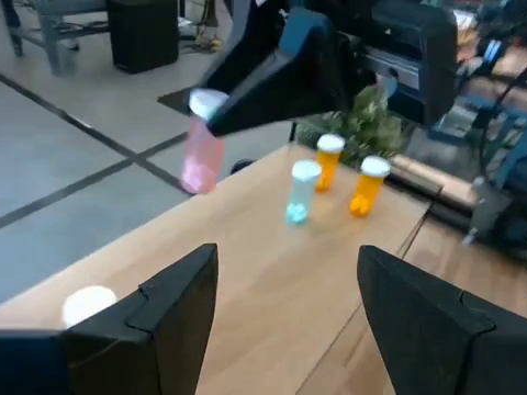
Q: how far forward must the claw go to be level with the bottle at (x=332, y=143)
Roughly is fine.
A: 11 in
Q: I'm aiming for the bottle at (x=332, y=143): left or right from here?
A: Right
